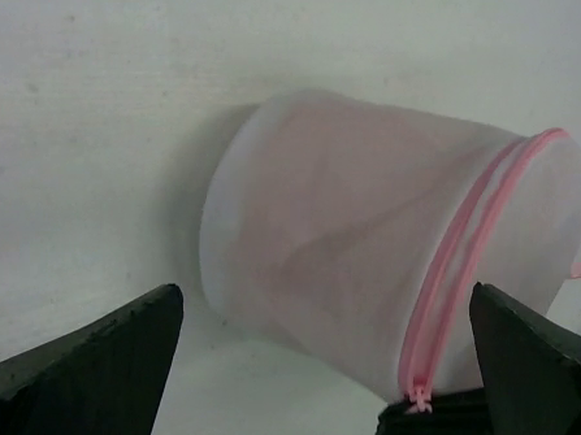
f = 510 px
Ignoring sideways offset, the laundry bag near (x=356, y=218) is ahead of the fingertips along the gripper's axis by 6.5cm.
